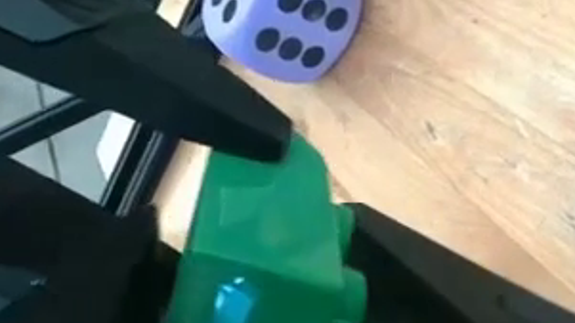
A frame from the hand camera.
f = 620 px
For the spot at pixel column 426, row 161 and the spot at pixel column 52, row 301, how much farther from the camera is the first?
It's 0.286 meters farther away.
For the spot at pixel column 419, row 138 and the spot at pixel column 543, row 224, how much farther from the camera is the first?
It's 0.064 meters farther away.
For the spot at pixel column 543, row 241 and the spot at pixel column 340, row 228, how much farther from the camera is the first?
It's 0.189 meters farther away.
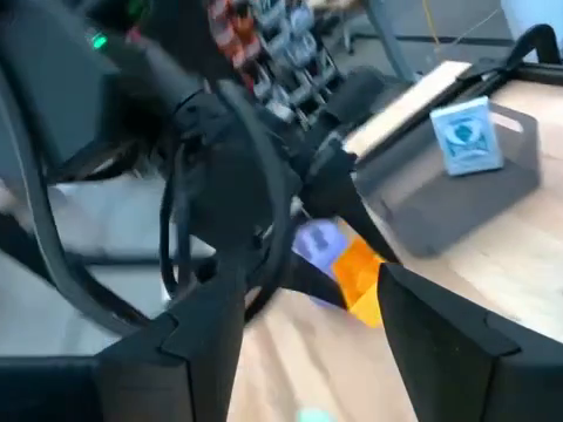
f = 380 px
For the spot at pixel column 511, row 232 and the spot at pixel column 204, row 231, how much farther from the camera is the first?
It's 0.209 meters farther away.
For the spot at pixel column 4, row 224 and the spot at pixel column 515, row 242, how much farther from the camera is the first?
It's 0.064 meters farther away.
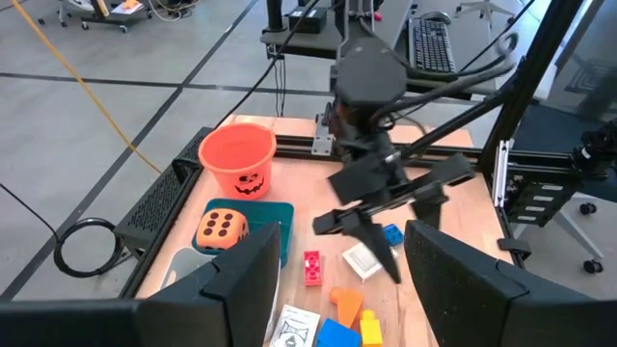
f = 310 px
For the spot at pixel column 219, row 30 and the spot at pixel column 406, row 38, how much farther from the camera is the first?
It's 2.455 meters farther away.
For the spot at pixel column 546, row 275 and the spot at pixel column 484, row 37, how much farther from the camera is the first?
It's 0.293 meters farther away.
